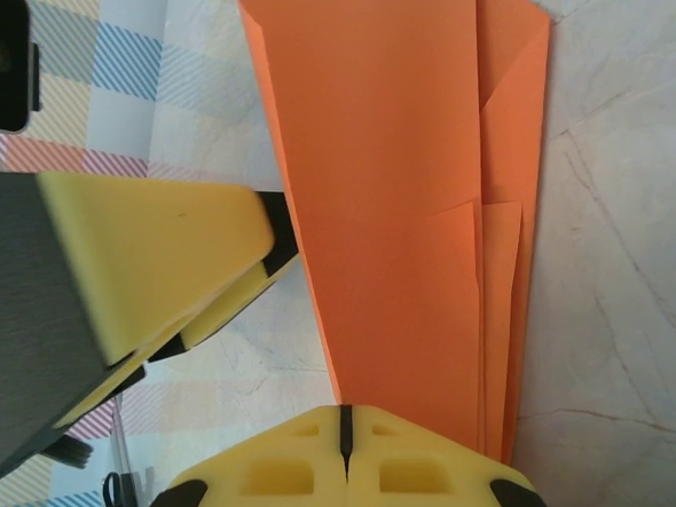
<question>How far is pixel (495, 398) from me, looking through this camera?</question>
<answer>8.9 centimetres</answer>
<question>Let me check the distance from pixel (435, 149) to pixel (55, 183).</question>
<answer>7.3 centimetres</answer>
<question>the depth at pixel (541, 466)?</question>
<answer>8.4 centimetres</answer>
